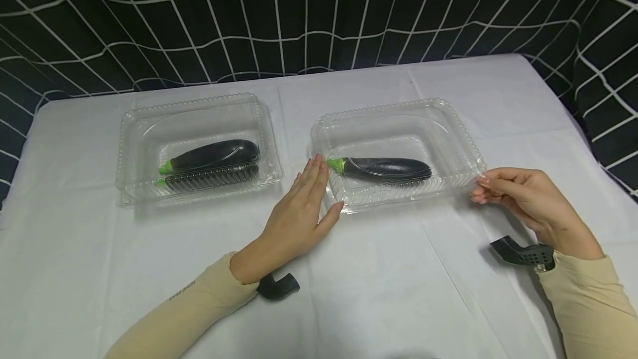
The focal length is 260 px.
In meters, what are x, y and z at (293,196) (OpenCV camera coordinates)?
(-0.015, 0.023, 0.336)

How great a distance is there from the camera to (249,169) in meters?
0.403

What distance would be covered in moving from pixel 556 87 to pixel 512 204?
0.394 meters

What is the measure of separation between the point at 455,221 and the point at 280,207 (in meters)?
0.274

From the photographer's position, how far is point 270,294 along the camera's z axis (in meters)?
0.331

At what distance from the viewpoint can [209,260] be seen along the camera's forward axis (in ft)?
1.239

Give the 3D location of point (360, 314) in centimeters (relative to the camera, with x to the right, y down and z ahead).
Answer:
(7.5, 19.7, 34.7)

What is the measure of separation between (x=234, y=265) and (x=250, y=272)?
22 millimetres

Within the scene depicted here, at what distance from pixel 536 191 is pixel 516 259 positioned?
0.100 m

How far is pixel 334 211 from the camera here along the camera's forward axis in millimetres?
331

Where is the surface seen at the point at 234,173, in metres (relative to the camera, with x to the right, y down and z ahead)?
(-0.109, -0.013, 0.399)

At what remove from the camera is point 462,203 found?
410 mm

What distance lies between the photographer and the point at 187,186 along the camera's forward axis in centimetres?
39.7

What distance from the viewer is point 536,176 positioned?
33.6 cm

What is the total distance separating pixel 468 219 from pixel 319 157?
257 mm

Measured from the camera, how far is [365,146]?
458 mm

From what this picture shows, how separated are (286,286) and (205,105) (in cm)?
31.2

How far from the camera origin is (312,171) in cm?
36.2
